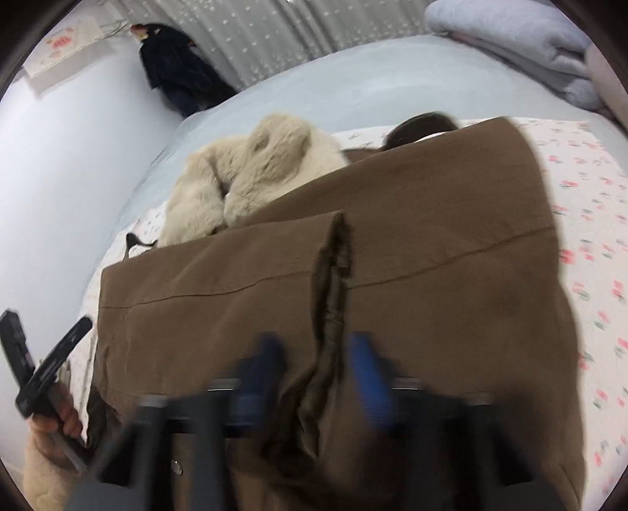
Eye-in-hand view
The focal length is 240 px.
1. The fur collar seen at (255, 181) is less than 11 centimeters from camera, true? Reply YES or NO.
NO
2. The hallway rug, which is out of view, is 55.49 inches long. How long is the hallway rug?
The hallway rug is 55.49 inches long.
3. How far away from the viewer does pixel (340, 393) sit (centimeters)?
Approx. 10.0 centimeters
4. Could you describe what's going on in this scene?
A piece of clothing with a fluffy, pale piece beside its top edge is laid out on a bed with a patterned sheet. Gripper jaws reach in from the bottom of the view, and on the left a hand holds another dark gripping tool near the fabric. Folded bedding and a curtain can be seen in the background.
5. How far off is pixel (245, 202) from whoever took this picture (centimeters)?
Approx. 20.1 centimeters
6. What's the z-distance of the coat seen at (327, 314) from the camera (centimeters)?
Approx. 12.3 centimeters
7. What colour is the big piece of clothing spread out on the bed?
Brown
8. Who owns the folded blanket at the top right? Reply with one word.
Unknown
